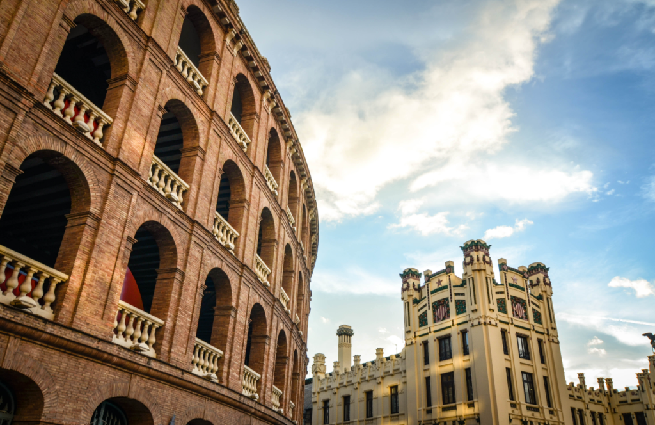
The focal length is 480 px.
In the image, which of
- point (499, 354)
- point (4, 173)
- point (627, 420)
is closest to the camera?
point (4, 173)

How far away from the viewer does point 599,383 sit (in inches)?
1693

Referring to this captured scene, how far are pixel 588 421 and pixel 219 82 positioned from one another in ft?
127

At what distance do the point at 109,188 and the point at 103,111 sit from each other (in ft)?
8.12

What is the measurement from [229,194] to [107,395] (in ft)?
37.8

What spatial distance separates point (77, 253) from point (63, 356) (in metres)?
2.47

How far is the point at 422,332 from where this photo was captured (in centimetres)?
4053

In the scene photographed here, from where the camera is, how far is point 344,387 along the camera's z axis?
45219 millimetres

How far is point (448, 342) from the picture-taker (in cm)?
3825

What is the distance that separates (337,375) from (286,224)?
26477 mm

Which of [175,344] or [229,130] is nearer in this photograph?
[175,344]

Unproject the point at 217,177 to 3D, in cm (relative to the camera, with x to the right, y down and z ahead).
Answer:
(-405, -128, 1780)

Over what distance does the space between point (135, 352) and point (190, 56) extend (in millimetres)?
14298

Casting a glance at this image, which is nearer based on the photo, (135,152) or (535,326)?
(135,152)

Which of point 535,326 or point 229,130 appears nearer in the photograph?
point 229,130

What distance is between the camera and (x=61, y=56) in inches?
643

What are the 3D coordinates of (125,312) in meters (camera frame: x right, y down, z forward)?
(-5.41, 2.66, 12.99)

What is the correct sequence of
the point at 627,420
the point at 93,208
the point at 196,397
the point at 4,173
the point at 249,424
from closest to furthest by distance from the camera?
the point at 4,173 < the point at 93,208 < the point at 196,397 < the point at 249,424 < the point at 627,420

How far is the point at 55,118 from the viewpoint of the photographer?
1157cm

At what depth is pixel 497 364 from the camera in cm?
3416

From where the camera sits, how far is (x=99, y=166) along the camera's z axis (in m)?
12.7

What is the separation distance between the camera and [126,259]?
1316cm

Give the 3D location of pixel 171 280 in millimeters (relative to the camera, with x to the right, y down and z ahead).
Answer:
(-4823, 2109, 15016)
